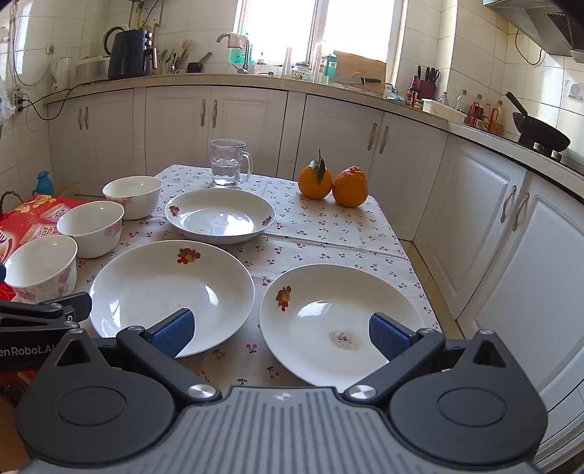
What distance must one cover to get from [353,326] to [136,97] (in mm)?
1497

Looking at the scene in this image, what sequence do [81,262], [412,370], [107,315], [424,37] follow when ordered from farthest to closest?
[424,37] → [81,262] → [107,315] → [412,370]

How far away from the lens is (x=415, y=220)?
1.412m

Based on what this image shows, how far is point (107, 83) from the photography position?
104.1 cm

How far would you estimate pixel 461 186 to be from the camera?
3.341ft

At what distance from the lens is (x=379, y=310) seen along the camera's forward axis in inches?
12.16

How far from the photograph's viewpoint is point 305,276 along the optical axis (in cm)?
32.3

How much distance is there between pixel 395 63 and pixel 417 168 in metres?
0.820

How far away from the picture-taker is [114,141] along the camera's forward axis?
125.8 centimetres

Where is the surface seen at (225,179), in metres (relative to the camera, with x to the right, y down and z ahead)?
(-0.128, -0.158, 0.586)

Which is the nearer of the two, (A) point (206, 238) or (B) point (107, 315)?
(B) point (107, 315)

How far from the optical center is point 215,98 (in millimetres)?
1141

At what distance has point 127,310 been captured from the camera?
0.835ft

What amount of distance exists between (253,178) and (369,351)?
20.23 inches

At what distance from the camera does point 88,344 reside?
0.064 m

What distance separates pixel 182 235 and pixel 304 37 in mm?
1728

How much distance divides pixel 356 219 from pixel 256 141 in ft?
2.918

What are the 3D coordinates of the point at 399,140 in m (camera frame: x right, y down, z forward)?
(0.578, -0.543, 1.179)

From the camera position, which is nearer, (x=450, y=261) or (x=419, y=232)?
(x=450, y=261)

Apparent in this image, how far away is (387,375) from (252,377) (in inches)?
7.53

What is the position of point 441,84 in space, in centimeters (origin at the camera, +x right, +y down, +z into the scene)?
(97.0, -101.7, 122.3)

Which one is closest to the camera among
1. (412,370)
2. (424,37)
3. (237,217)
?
(412,370)

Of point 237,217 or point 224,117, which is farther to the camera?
point 224,117
